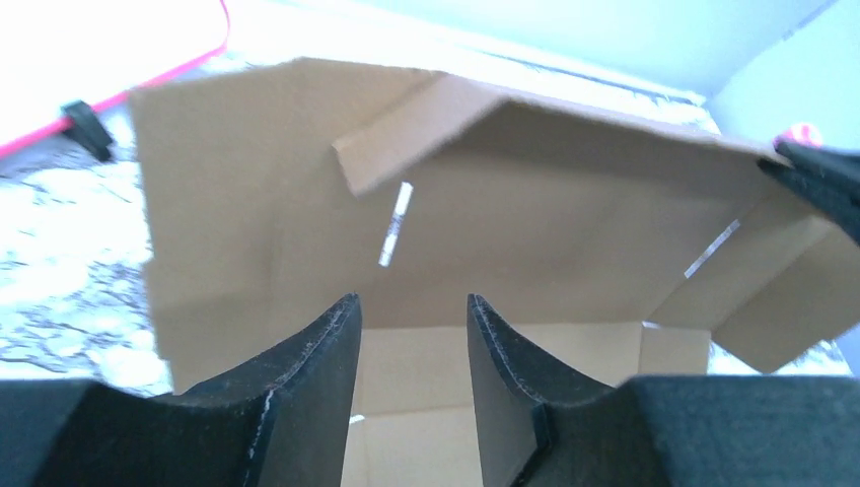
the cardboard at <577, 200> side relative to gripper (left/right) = right
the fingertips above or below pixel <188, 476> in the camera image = above
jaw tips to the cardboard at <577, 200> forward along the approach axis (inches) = 4.1
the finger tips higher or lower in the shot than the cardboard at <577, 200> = lower
